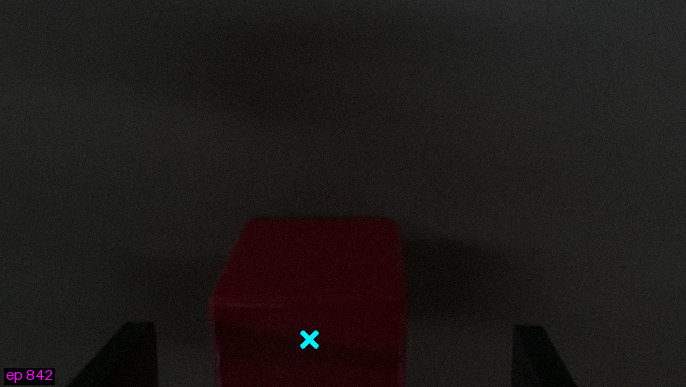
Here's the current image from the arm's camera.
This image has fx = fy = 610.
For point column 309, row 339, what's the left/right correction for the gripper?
left by 0.2 inches

